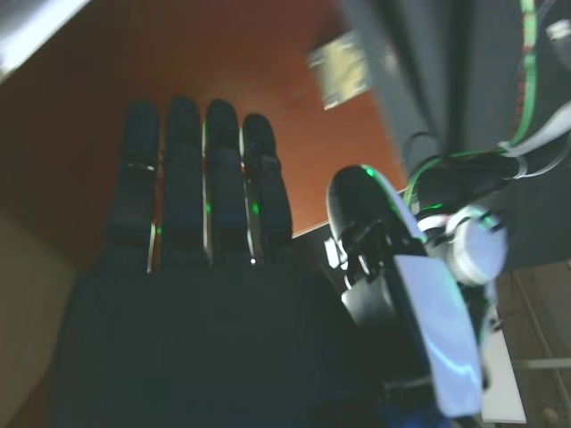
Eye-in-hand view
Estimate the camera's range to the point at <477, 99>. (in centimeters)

About 62.8 cm

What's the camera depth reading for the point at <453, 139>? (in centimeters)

About 68.5 cm

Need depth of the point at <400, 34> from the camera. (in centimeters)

About 57.2 cm

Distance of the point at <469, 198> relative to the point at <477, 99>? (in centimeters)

About 43.1 cm

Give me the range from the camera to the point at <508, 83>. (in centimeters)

About 59.8 cm

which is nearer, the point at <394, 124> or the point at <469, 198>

The point at <469, 198>

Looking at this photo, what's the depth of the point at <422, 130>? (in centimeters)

About 68.2 cm

